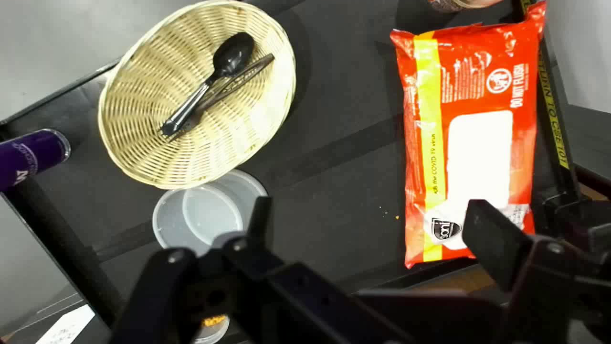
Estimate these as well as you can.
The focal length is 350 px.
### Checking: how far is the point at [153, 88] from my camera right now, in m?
0.403 m

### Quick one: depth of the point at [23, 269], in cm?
125.2 cm

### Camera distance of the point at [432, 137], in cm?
37.8 cm

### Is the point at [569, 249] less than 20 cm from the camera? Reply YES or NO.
YES

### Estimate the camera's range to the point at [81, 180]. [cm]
47.2 cm

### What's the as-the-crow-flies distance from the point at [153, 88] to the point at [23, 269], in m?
1.269 m

